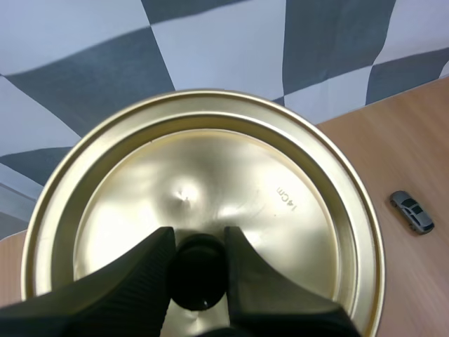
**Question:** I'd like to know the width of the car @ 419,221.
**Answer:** Around 27 mm, I'd say.

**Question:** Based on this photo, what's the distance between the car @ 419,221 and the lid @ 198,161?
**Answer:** Just about 358 mm.

